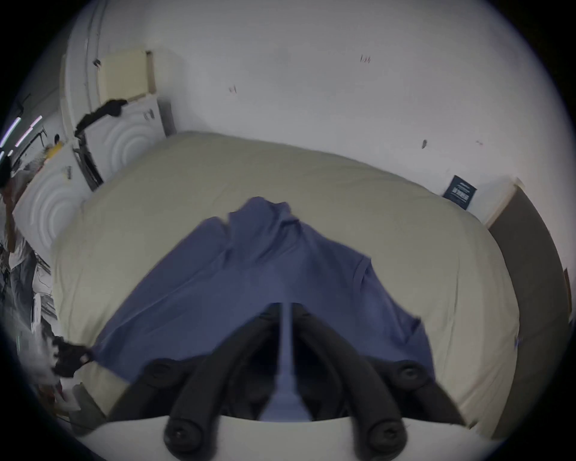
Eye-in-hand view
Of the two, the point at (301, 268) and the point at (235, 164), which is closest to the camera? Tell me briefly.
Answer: The point at (301, 268).
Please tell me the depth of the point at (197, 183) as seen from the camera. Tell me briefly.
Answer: Close to 48.6 cm.
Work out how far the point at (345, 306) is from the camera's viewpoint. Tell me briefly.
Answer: The depth is 27.1 cm.
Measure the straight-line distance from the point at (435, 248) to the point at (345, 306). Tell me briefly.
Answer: About 34.1 cm apart.
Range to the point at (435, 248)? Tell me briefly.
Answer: It's about 36.4 cm away.
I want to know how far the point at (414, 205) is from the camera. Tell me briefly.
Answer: Somewhere near 48.7 cm.
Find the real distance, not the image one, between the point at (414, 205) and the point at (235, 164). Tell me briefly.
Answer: 65.7 cm or so.
